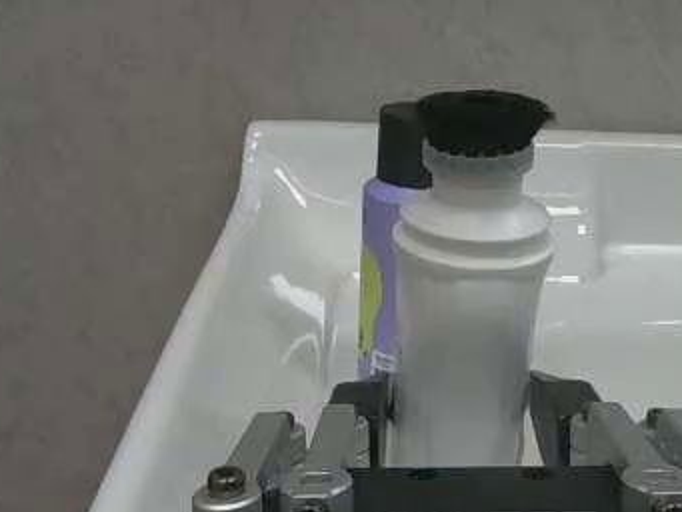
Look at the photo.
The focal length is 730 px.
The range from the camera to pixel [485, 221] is 15.4 centimeters.
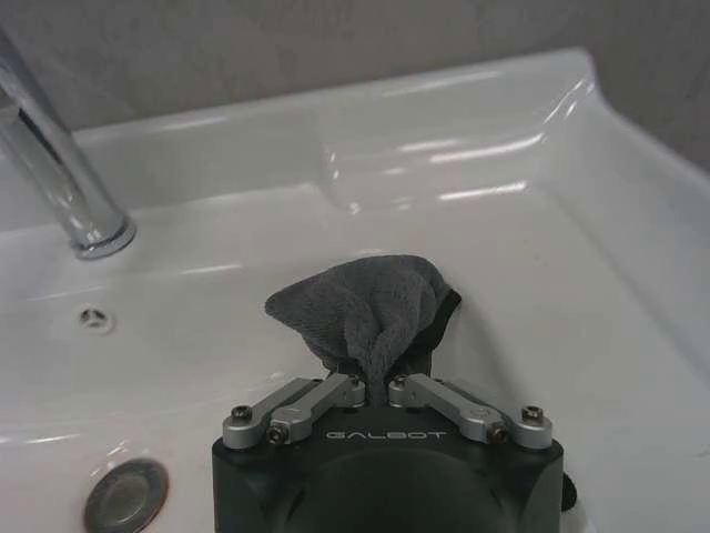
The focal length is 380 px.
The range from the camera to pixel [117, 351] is 29.7 centimeters.
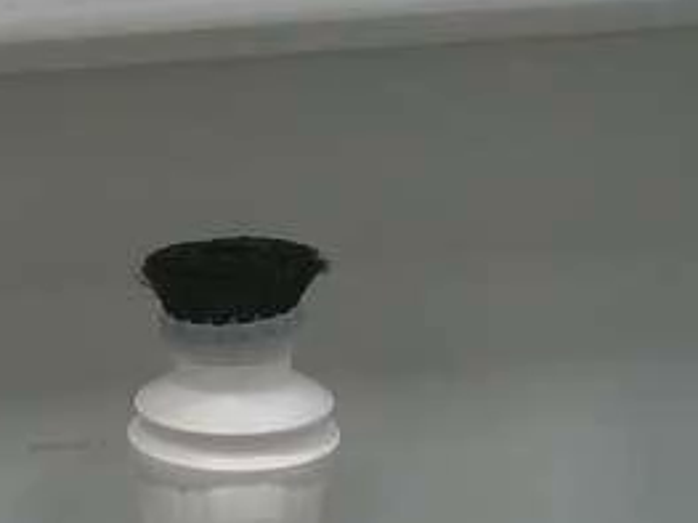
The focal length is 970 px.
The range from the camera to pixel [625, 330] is 28.2 centimeters.
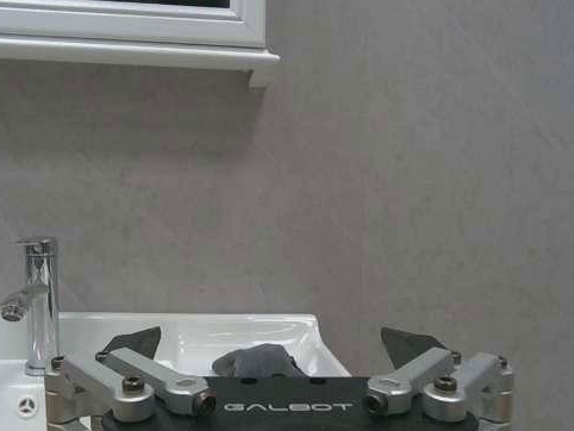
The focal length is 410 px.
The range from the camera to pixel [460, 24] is 70.5 centimeters.
